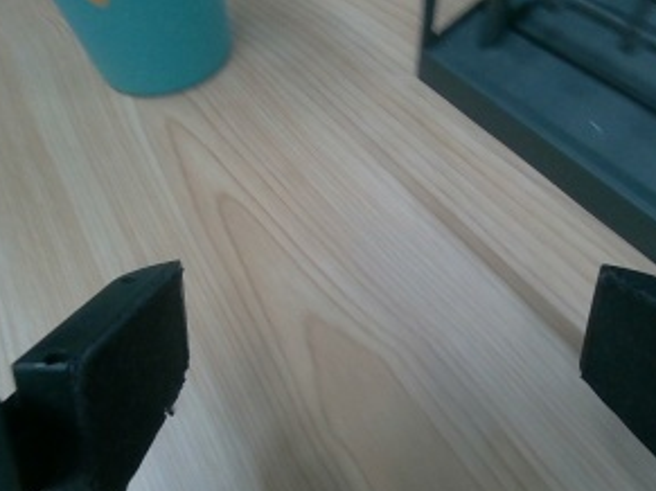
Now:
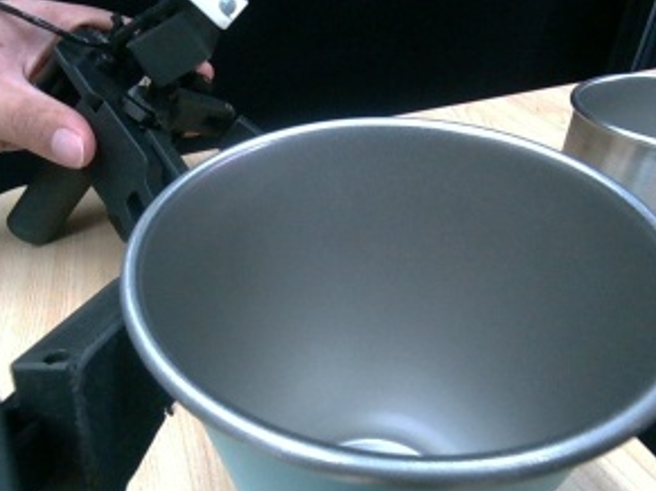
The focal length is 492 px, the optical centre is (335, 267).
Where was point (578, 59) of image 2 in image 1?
out of view
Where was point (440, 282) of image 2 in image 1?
out of view
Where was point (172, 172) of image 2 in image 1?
out of view
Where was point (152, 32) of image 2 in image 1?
out of view
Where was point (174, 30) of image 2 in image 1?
out of view
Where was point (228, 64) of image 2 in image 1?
out of view
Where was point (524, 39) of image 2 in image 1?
out of view
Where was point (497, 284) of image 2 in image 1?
out of view
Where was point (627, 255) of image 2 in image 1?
out of view
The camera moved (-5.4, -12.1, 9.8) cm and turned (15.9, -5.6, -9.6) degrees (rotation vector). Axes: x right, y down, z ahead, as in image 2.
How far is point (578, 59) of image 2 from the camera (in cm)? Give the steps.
In image 1: out of view, so can't triangulate
Depth by eye ≈ 129.0 cm
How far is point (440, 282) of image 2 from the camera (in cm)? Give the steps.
In image 1: out of view, so can't triangulate
Depth by eye ≈ 12.2 cm
